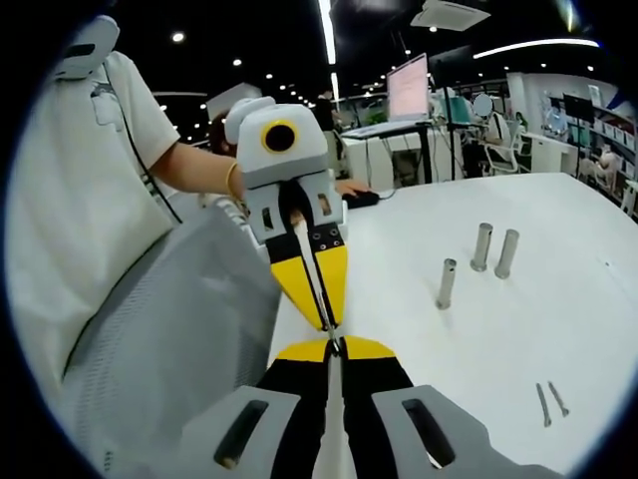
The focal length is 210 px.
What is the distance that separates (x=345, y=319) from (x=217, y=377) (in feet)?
0.551

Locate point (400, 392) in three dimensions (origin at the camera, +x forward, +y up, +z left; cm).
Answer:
(5.2, -4.7, -2.3)

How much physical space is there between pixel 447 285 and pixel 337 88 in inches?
231.43

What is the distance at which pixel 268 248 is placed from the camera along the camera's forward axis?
0.134 m

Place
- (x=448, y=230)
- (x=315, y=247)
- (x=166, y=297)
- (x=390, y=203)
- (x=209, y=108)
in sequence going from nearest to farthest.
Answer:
(x=315, y=247) < (x=166, y=297) < (x=448, y=230) < (x=390, y=203) < (x=209, y=108)

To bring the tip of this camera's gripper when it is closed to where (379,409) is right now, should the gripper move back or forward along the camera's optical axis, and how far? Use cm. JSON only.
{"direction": "back", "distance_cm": 8.0}

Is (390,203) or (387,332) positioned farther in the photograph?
(390,203)

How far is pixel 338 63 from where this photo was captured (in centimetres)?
364.3

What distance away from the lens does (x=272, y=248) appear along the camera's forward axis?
0.134 m

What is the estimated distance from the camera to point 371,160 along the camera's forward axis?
1857 mm

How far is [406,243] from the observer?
1.076 feet

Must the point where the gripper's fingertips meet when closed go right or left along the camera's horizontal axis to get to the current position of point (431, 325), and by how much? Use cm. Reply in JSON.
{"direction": "right", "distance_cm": 10.4}

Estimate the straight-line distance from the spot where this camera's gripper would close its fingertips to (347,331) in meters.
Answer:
0.097

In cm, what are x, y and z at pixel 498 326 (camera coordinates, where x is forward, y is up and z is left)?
(15.8, -8.8, -18.2)

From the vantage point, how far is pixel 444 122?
1659 millimetres

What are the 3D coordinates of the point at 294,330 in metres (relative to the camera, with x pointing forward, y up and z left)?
(0.231, -0.101, 0.040)

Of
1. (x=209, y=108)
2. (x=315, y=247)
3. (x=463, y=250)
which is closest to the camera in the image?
(x=315, y=247)

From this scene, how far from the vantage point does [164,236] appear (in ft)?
0.660

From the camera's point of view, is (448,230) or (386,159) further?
(386,159)

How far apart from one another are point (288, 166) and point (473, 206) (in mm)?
412

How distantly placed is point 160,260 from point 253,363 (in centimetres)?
17.1

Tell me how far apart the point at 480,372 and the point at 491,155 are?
7.707ft

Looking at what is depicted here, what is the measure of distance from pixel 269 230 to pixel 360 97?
19.073ft

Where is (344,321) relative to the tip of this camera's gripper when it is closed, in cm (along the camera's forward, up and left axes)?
(10.3, -2.6, -1.4)

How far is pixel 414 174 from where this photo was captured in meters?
2.156

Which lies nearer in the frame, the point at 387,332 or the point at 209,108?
the point at 387,332

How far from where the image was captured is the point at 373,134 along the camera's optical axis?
1.744 ft
